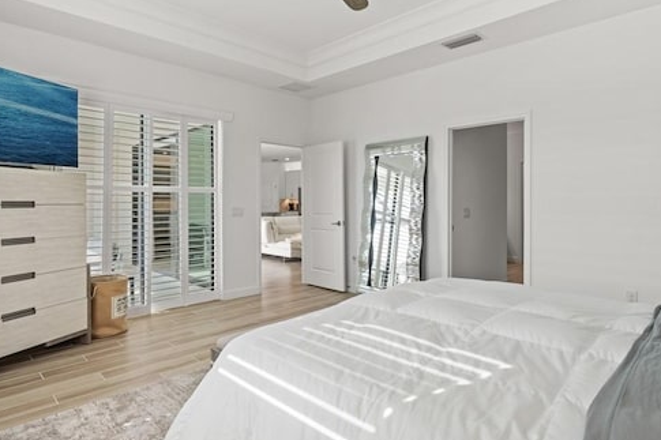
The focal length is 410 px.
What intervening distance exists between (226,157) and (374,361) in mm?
4087

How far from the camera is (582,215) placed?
139 inches

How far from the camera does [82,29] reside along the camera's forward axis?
11.5 ft

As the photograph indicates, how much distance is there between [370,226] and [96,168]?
310 centimetres

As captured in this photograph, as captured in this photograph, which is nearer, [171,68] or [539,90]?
[539,90]

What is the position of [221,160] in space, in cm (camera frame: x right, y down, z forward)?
(-133, -74, 493)

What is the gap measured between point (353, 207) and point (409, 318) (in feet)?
12.3

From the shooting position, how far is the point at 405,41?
3.94 m

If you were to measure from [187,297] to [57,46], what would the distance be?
283 cm

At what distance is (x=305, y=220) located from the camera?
5.92 meters

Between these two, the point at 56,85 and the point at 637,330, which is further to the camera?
the point at 56,85

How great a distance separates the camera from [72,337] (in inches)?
133

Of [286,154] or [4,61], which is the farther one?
[286,154]

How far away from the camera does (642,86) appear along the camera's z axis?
10.3ft

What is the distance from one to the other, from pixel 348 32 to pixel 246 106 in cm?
168

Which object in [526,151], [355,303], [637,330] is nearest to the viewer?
[637,330]

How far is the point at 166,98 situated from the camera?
442cm

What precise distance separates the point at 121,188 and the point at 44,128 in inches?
38.8

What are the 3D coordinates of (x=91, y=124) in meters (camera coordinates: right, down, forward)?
(-2.33, -0.94, 3.93)

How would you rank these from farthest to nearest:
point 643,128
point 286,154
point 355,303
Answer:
point 286,154, point 643,128, point 355,303

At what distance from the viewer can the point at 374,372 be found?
1.27 m

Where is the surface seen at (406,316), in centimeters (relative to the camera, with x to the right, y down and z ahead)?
(34, 42, 181)

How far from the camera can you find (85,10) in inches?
128
